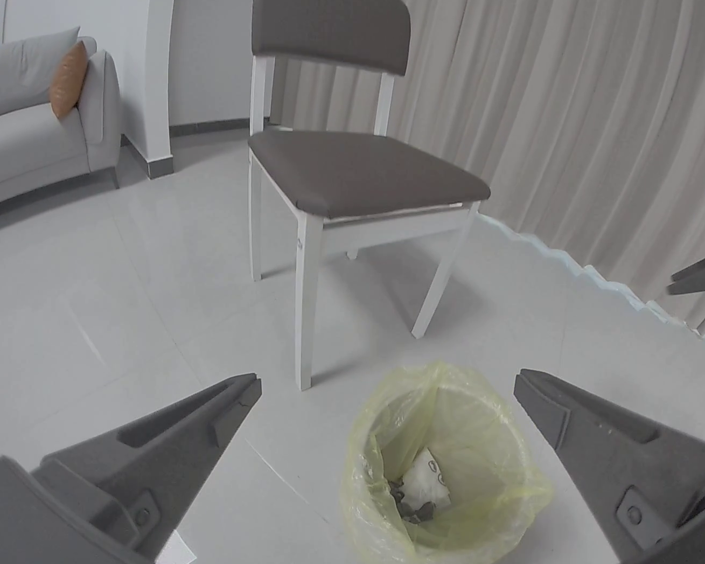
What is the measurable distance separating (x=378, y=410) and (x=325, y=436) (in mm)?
258

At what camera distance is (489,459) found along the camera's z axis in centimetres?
35.4

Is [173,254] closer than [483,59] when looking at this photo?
Yes

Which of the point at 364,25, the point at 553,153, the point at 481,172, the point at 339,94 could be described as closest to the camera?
the point at 364,25

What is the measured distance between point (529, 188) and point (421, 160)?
3.462ft

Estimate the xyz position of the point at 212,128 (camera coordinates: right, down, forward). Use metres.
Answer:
(-1.167, -1.197, 1.931)

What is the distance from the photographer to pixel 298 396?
1.918 feet

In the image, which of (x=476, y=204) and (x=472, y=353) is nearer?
(x=476, y=204)

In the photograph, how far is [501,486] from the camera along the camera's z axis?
12.10 inches

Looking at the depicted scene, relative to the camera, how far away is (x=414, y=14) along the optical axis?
1136mm

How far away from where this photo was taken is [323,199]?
0.314 meters

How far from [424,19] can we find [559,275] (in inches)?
63.23

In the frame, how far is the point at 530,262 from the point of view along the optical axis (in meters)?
1.165

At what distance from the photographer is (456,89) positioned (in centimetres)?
120.5

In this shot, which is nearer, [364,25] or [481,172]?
[364,25]

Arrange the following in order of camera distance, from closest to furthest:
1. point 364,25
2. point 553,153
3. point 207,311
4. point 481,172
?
point 364,25 → point 207,311 → point 553,153 → point 481,172

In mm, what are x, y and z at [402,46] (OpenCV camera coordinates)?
(111, -570, 526)

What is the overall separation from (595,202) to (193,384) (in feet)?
5.589

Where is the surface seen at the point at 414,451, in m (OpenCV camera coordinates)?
(0.094, 0.274, 0.412)

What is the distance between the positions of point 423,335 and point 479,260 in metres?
0.540

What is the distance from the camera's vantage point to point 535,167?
3.769 ft

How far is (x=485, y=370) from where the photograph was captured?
0.689 metres

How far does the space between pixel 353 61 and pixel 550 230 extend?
1.306 meters
